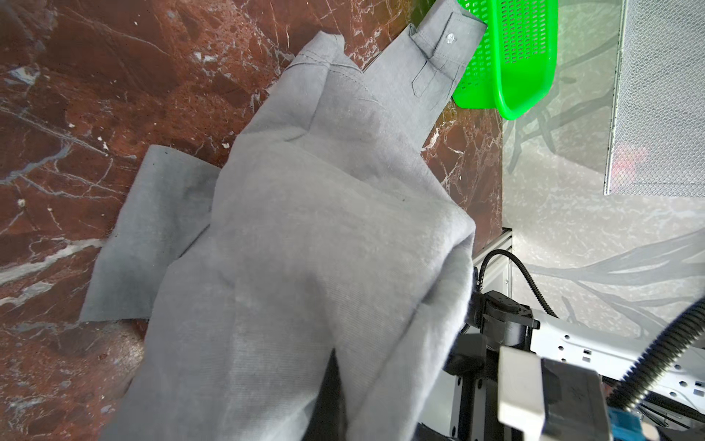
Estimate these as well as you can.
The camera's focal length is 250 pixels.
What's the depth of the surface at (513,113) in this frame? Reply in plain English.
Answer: Measured from the camera, the surface at (513,113) is 40.1 cm away.
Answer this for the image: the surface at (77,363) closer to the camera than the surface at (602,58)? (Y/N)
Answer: Y
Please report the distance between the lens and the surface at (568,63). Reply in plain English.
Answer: The estimated depth of the surface at (568,63) from the camera is 52.2 cm.
